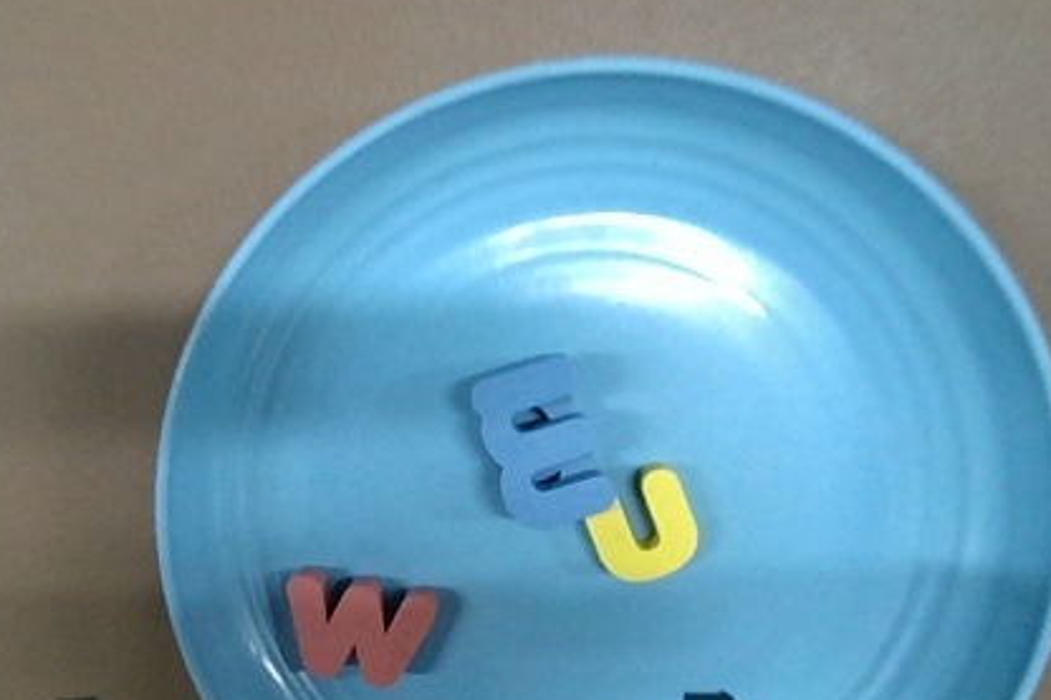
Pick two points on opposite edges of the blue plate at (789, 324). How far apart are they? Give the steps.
Real size ≈ 19.6 cm
Edge pixels: (190, 669), (1031, 316)
Size in the image = √((1031 - 190)² + (669 - 316)²) = 912 px
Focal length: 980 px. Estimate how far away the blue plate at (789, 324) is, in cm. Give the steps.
Distance from the camera = focal length · real size / size in the image = 980 · 19.6 / 912 = 21.1 cm
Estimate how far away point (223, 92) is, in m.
0.229
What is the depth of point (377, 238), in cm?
22.1
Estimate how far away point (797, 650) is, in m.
0.229
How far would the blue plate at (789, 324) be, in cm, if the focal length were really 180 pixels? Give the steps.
Distance from the camera = focal length · real size / size in the image = 180 · 19.6 / 912 = 3.9 cm
